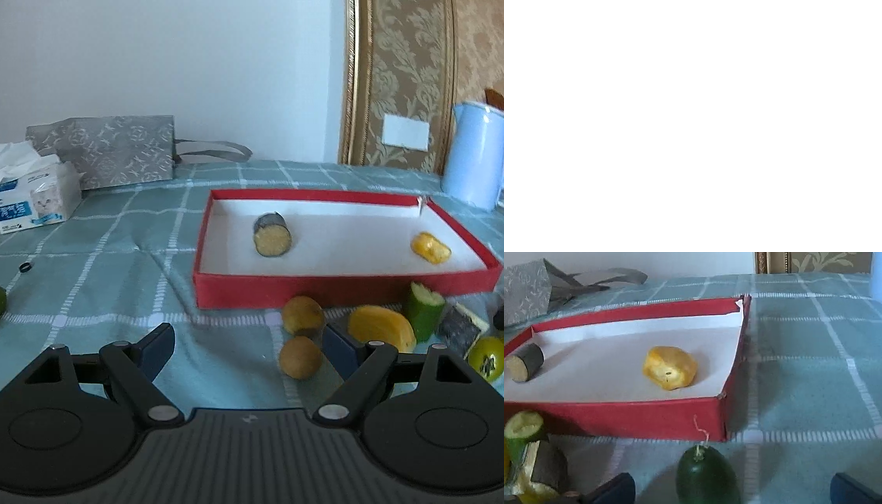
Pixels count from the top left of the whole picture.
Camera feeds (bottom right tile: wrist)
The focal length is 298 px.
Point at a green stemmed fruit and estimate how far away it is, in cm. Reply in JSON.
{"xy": [708, 489], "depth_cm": 13.2}
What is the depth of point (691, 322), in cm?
33.2
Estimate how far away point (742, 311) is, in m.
0.321
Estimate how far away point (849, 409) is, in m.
0.208
